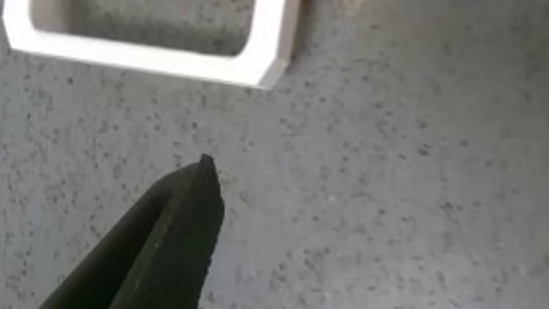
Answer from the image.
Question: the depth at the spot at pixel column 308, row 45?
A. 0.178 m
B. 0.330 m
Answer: B

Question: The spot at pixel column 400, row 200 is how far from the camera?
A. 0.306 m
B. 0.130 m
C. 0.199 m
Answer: A

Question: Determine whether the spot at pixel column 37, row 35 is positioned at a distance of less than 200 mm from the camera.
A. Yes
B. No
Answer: B

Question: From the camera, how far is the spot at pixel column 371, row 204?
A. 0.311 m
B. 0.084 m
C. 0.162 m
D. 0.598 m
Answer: A

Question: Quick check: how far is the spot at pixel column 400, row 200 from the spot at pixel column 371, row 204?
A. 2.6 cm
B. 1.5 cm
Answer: B

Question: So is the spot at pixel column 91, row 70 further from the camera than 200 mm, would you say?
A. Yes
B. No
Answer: A

